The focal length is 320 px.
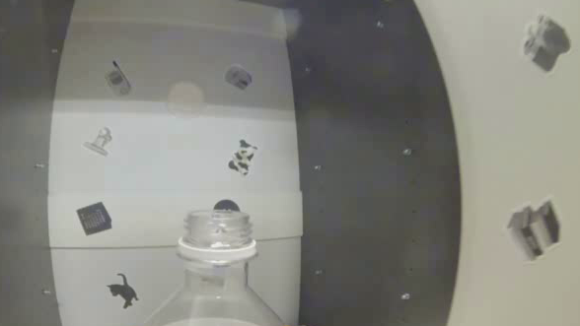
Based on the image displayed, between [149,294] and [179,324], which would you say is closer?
[179,324]

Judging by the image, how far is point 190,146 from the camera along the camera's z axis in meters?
0.364

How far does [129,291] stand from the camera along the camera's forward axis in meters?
0.300

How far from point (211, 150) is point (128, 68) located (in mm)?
158

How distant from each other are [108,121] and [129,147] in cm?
4.3

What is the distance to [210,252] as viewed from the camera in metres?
0.110

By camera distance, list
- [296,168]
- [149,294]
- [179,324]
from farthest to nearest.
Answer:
[296,168] → [149,294] → [179,324]

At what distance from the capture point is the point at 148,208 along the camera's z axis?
0.328m

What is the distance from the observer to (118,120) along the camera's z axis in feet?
1.060

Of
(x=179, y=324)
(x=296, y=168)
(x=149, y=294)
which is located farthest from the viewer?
(x=296, y=168)

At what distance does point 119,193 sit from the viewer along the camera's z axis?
0.314 metres

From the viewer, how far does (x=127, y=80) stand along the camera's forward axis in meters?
0.334

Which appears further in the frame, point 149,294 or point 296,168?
point 296,168

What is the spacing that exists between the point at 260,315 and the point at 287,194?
30.2 cm

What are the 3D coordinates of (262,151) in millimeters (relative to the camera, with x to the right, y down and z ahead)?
(-35, -18, 411)

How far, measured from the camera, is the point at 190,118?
369 mm

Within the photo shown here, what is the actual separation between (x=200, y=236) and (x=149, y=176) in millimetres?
255

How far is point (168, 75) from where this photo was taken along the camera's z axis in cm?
36.0

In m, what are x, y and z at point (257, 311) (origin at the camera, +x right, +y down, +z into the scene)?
(-0.010, 0.070, 0.118)

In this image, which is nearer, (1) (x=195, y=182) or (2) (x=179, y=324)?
(2) (x=179, y=324)

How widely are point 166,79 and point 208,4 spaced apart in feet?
0.522

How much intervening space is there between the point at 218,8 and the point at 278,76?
14.8 cm

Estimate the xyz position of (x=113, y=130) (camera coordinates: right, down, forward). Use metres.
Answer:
(-0.199, -0.045, 0.319)
